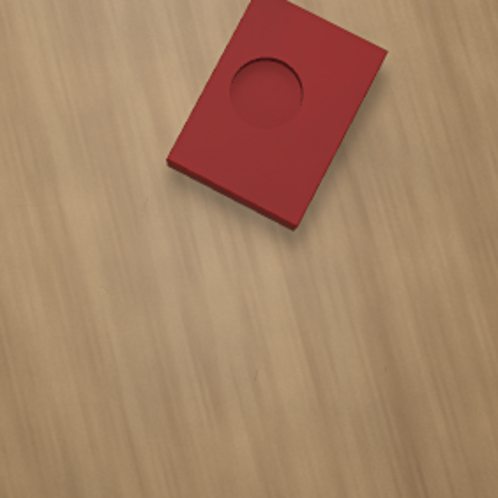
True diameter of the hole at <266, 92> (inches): 1.0
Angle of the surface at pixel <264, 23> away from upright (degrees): 90
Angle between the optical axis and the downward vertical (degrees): 5
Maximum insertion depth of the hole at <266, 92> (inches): 0.2
